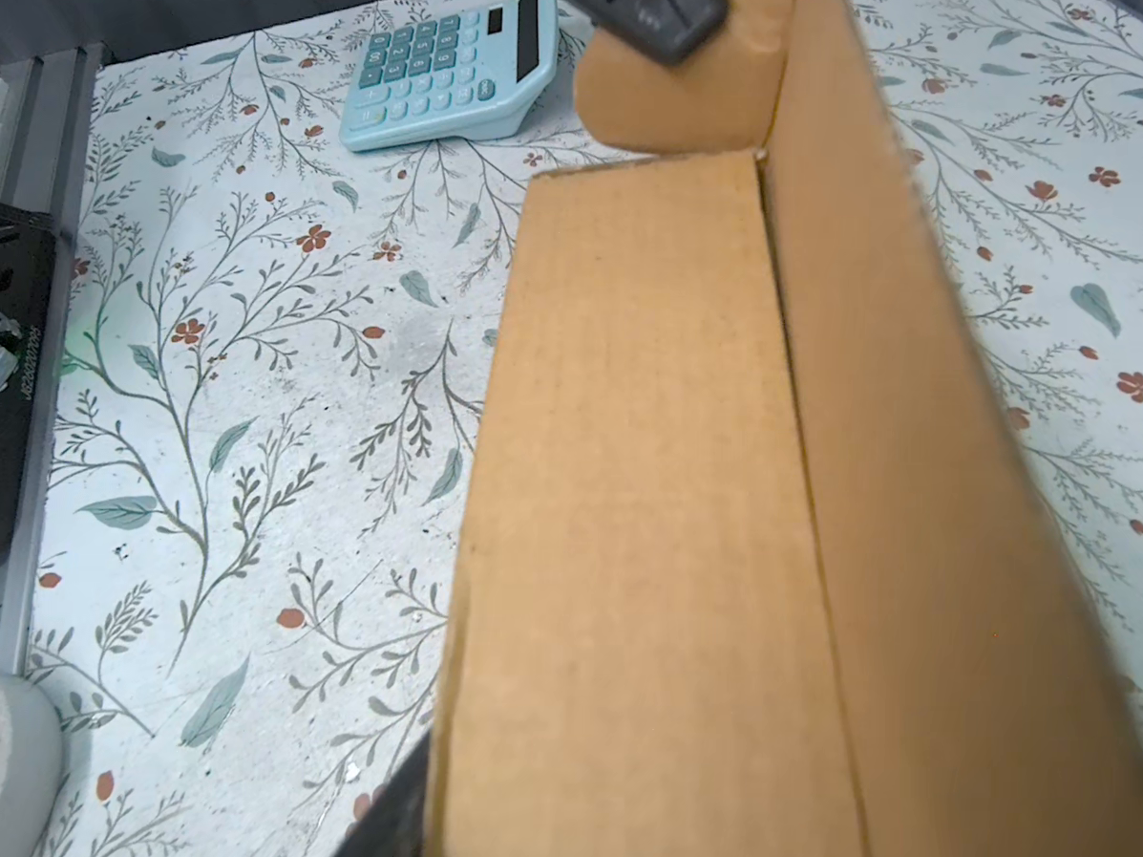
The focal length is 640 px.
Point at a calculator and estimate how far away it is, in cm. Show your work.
Location: (453, 75)
Endpoints: (342, 114), (555, 50)
Span in pixels = √((555 − 342)² + (114 − 50)²) = 222 px
True span ≈ 14.3 cm
Depth = focal length × true span ÷ span in pixels = 640 × 14.3 ÷ 222 = 41.2 cm
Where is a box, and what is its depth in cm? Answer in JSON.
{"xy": [784, 740], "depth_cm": 6.6}
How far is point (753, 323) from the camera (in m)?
0.10
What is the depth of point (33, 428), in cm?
30.3
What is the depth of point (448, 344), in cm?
32.1
